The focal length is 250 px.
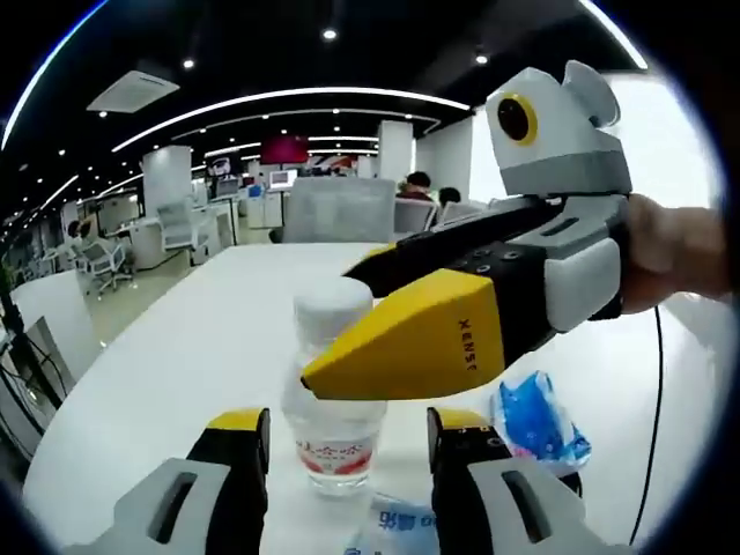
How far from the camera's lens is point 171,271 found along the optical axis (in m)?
2.869

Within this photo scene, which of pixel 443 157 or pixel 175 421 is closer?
pixel 175 421

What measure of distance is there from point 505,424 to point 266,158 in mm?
3621

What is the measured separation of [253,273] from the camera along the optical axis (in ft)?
2.029

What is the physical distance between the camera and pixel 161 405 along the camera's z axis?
0.214 metres

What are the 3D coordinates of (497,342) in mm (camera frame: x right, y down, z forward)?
(41, 14, 63)

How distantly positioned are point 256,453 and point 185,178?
239.65 inches

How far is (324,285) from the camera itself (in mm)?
107

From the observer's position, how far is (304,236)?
1022 millimetres

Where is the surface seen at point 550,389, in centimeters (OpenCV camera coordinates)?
(20.4, 10.0, 18.6)

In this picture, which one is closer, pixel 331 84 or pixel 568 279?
pixel 568 279

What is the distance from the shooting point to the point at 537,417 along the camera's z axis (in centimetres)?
17.4

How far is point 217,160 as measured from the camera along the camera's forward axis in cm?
308.5

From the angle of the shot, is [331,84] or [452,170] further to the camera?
[452,170]

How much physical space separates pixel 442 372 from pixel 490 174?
4.392 metres

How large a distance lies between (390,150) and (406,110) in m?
1.139

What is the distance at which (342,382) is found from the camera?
0.071 metres
